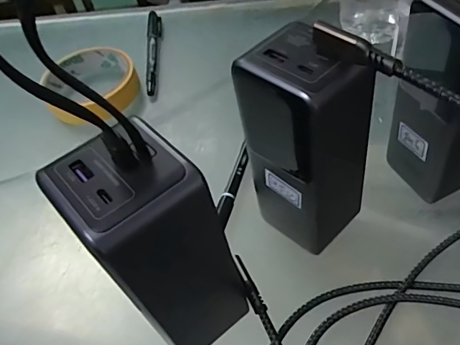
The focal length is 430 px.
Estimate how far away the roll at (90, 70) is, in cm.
39.8
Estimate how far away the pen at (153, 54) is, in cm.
43.1
